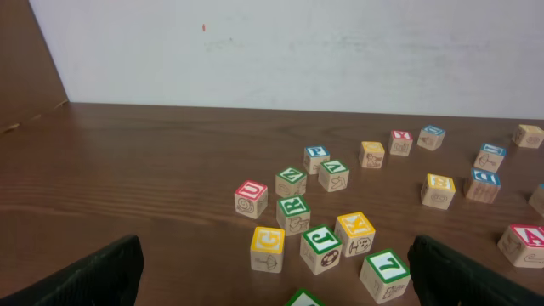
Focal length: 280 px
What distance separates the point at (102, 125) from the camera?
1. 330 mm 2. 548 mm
2. 548 mm
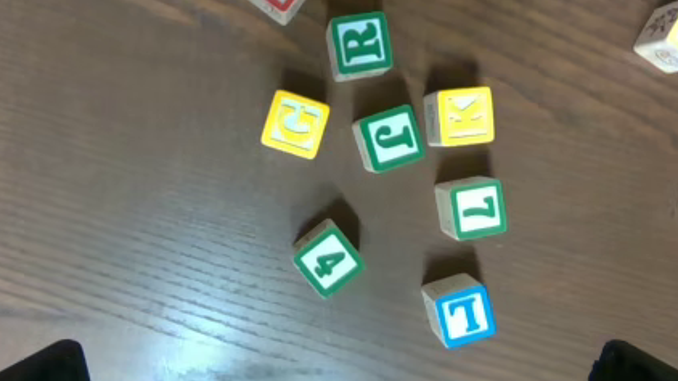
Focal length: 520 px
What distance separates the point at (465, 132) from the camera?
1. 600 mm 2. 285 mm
2. 285 mm
